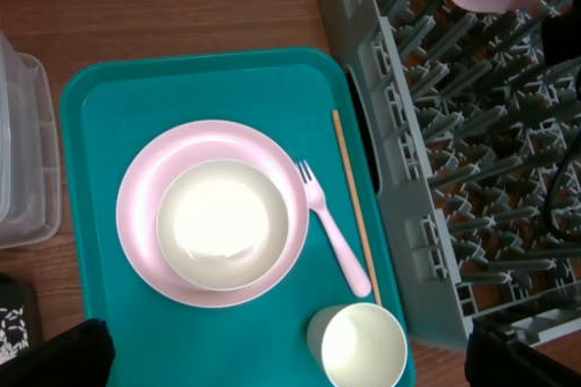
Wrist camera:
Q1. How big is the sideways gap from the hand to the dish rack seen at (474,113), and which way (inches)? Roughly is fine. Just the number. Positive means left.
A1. -9

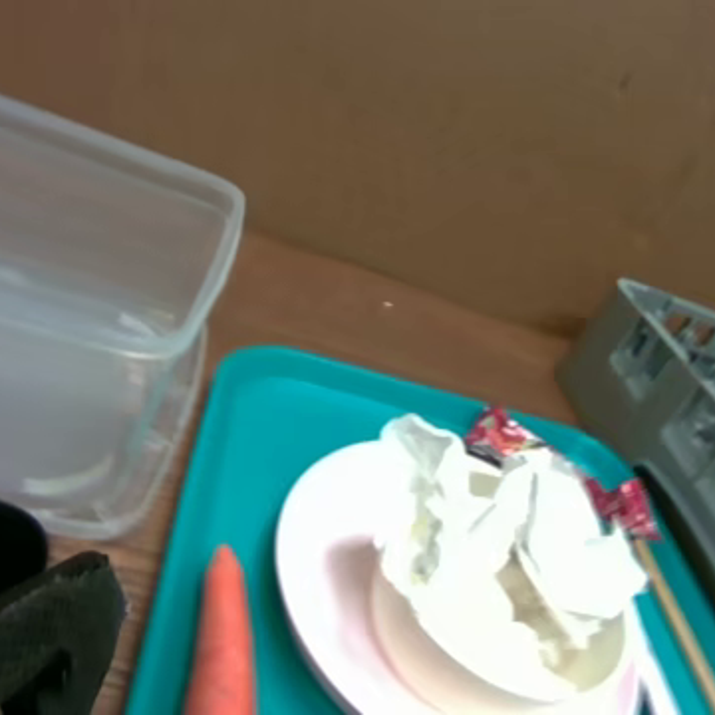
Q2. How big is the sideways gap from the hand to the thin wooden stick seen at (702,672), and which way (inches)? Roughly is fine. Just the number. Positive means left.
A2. -6

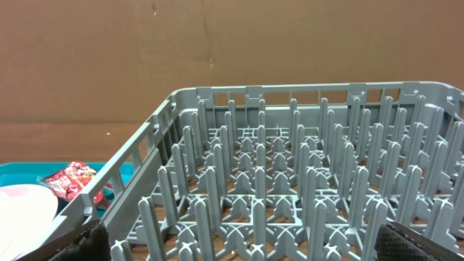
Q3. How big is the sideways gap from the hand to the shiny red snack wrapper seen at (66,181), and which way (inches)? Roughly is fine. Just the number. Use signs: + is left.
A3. +10

